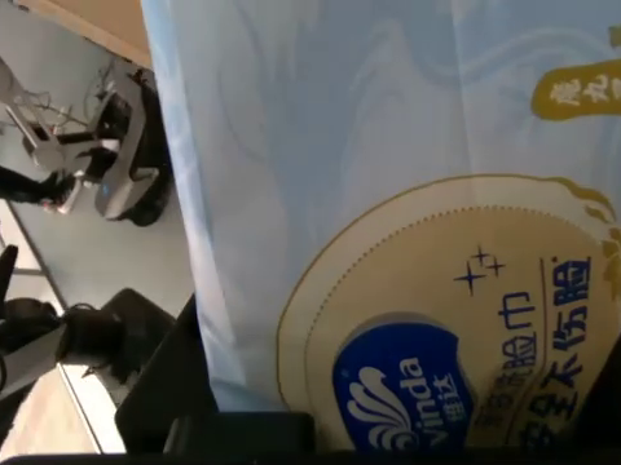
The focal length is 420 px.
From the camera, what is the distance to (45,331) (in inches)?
24.25

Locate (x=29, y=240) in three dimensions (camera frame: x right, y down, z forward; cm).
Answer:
(-199.5, 6.0, 319.4)

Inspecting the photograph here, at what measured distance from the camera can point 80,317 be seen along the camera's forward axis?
2.181ft

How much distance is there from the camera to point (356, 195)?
0.196 feet

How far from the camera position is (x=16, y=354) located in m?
0.575

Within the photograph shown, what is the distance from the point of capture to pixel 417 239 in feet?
0.199

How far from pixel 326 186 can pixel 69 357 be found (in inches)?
27.58

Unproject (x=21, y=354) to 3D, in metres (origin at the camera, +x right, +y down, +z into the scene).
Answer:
(-0.373, 0.159, 0.581)

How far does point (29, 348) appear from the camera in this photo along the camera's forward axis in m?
0.590

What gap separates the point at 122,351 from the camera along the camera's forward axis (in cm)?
67.5

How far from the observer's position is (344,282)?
6.3 centimetres

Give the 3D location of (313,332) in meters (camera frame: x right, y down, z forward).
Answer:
(0.001, 0.016, 0.066)

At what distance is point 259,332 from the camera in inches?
2.62

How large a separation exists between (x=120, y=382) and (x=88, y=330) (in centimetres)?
9.4

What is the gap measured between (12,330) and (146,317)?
0.171 metres
